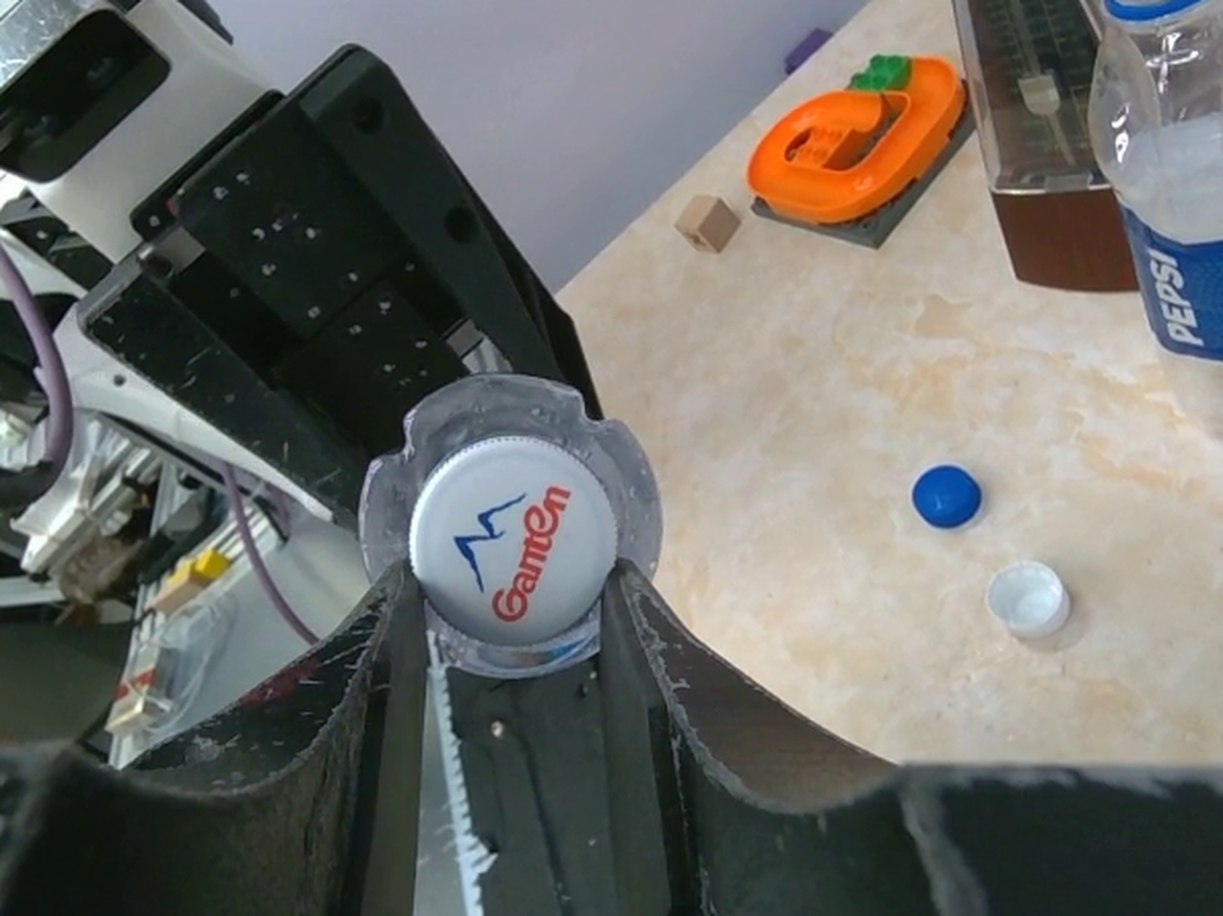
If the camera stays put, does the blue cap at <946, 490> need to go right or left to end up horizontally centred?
Left.
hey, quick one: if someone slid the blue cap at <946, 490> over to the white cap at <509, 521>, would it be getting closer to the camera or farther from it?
Closer.
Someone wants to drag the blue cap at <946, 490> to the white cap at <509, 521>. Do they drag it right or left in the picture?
Left.
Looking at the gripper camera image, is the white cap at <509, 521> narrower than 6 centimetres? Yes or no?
Yes.
